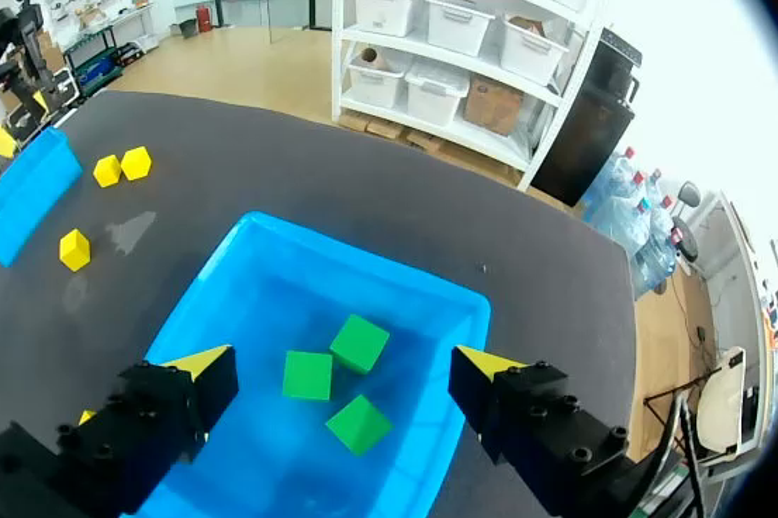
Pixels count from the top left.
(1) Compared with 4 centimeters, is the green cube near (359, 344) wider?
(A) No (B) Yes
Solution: (A) No
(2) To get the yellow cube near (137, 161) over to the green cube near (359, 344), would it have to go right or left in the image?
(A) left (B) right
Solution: (B) right
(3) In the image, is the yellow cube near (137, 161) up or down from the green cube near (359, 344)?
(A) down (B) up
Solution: (B) up
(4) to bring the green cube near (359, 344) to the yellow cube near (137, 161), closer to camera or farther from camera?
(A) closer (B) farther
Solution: (B) farther
